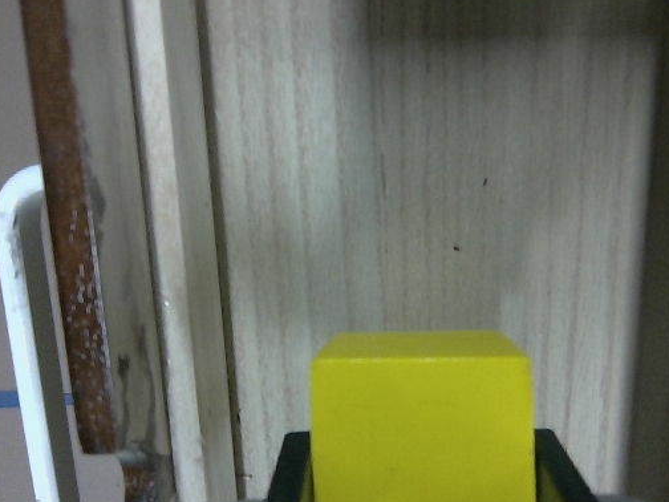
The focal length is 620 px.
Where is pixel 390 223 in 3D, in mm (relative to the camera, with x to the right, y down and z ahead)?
(19, -9, 203)

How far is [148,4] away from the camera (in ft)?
0.505

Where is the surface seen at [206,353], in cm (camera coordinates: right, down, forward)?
(-3.8, 3.1, 18.6)

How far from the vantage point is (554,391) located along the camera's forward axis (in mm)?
216

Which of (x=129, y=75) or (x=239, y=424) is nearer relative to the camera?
(x=129, y=75)

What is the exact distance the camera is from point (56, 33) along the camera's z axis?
0.413 feet

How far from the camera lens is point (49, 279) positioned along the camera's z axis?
181mm

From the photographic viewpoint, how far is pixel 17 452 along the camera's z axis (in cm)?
35.2

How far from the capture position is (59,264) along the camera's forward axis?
135 mm

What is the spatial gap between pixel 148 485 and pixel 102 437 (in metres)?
0.030

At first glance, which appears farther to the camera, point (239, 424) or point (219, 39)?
point (239, 424)

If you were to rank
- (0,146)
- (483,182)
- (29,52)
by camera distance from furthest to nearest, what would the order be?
(0,146)
(483,182)
(29,52)

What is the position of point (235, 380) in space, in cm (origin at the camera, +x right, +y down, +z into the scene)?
(-3.4, 4.4, 21.4)

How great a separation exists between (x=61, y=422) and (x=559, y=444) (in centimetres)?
14.4

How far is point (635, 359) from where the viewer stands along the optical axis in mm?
212

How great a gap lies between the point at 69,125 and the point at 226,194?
7.4 cm

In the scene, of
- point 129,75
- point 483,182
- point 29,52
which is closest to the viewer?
point 29,52

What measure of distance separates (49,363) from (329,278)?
87mm

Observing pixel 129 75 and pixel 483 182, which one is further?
pixel 483 182

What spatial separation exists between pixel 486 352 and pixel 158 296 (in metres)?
0.087

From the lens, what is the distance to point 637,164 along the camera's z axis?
0.198 meters

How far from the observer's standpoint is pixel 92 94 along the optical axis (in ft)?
0.442

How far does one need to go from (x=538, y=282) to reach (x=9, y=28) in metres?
0.273
